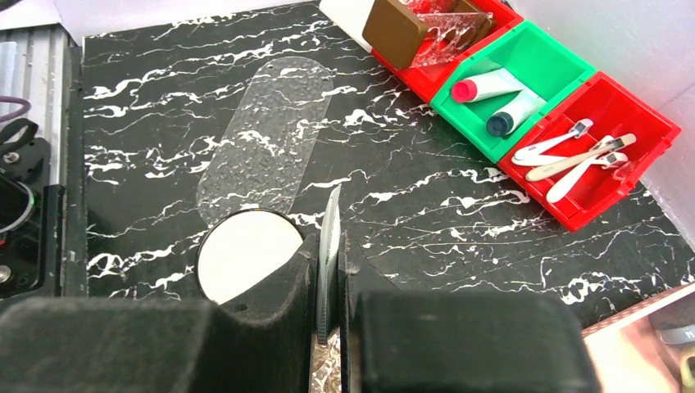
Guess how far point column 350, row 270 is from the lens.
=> Roughly 99 millimetres
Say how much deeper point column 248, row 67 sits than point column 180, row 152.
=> Roughly 69 millimetres
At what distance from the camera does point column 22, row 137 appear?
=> Roughly 411 millimetres
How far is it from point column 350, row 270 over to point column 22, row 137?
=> Roughly 501 millimetres
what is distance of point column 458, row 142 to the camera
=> Roughly 491 millimetres
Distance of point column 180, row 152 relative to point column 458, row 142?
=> Roughly 371 millimetres
